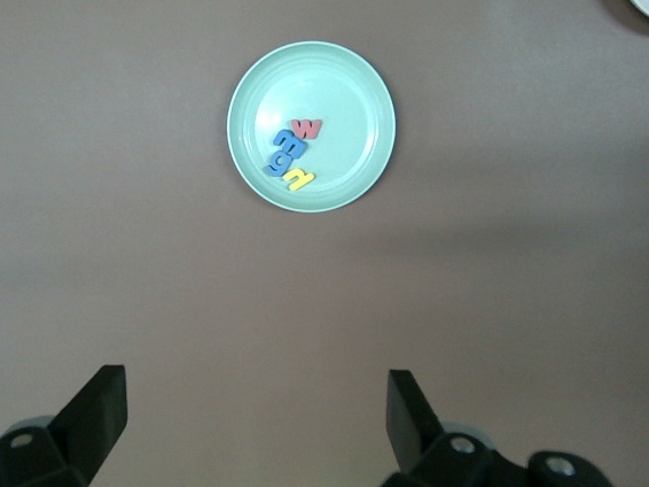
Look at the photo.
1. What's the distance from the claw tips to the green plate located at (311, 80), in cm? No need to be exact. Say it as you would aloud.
Forty-four centimetres
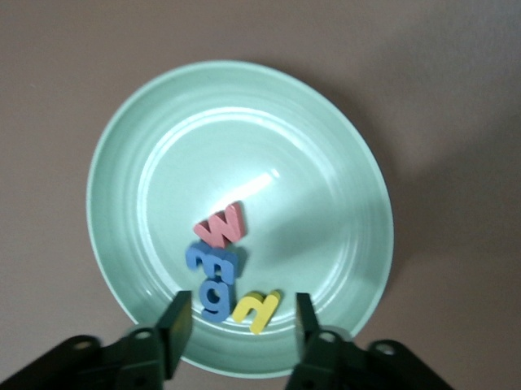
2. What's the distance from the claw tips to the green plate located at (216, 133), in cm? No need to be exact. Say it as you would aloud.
Eleven centimetres
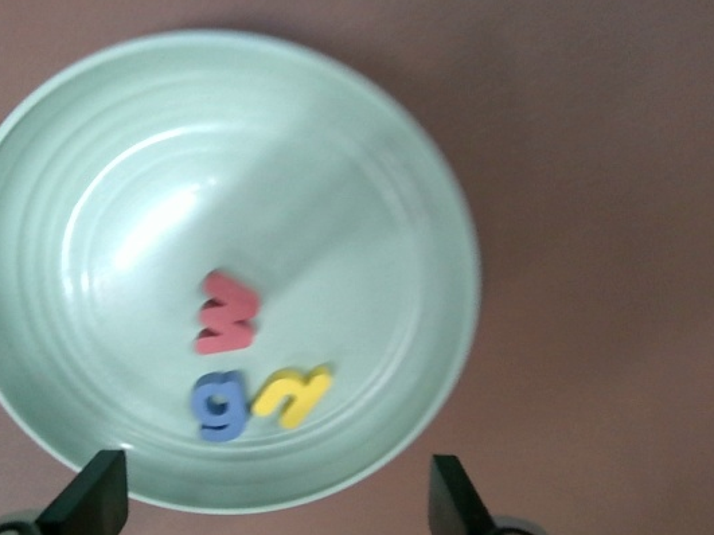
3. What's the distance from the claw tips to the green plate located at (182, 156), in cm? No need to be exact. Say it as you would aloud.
Twelve centimetres
